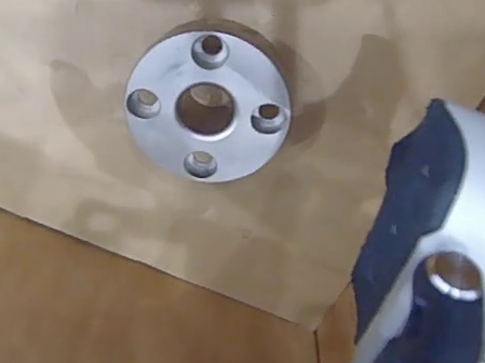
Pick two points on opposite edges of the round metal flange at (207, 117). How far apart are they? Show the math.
True size: about 5.4 cm
Endpoints: (207, 29), (207, 182)
Size in the image = 182 - 29 = 153 px
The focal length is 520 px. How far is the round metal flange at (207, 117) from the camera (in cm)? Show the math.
Distance = focal length * true size / size in the image = 520 * 5.4 / 153 = 18.4 cm
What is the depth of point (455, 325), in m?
0.069
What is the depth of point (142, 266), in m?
0.239
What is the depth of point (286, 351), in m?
0.222
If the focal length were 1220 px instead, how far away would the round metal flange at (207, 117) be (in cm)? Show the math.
Distance = focal length * true size / size in the image = 1220 * 5.4 / 153 = 43.1 cm
